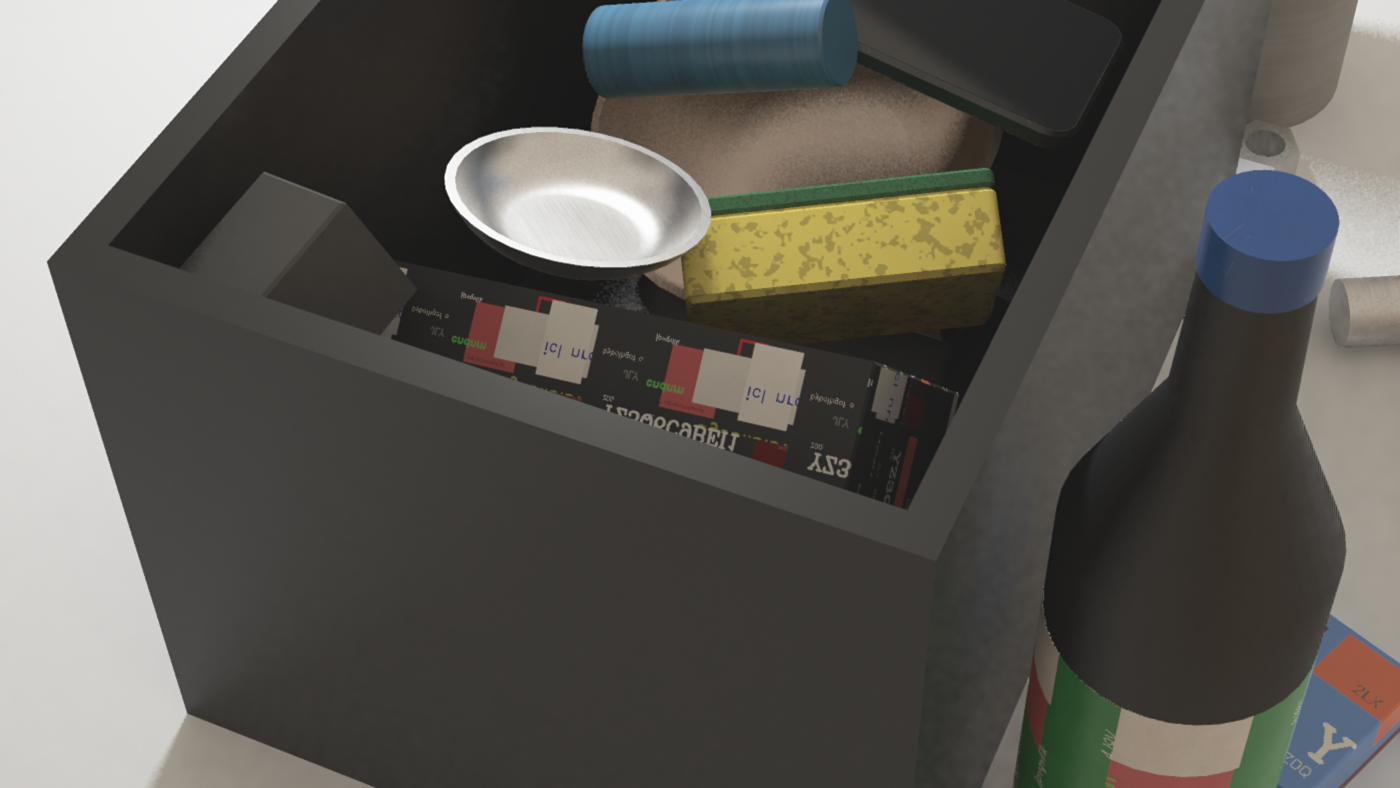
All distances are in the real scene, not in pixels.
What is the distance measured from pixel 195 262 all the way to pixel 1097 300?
0.264 meters

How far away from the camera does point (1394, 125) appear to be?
1.006m

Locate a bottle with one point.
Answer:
[1198, 532]

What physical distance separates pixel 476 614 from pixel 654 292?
280 mm

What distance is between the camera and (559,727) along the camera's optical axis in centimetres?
71.2

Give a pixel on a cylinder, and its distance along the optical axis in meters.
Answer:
[719, 47], 0.786 meters

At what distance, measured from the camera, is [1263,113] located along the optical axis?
3.267 ft

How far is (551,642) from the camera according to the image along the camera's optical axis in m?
0.680

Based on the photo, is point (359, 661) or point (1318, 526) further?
point (359, 661)

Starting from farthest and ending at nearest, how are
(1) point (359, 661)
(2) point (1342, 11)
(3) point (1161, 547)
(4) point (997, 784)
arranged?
(2) point (1342, 11)
(4) point (997, 784)
(1) point (359, 661)
(3) point (1161, 547)

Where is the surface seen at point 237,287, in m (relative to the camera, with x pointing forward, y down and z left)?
(0.669, -0.030, 0.131)

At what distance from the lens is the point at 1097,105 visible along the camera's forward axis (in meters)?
0.942

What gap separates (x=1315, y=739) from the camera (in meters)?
0.769

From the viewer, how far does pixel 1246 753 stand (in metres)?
0.643

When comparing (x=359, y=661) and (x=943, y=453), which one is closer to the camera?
(x=943, y=453)

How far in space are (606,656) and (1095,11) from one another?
37.1 cm

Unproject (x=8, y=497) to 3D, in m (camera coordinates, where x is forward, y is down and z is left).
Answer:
(0.880, 0.038, 0.257)

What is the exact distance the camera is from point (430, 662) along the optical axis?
718 mm

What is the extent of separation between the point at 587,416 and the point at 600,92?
23.5 cm
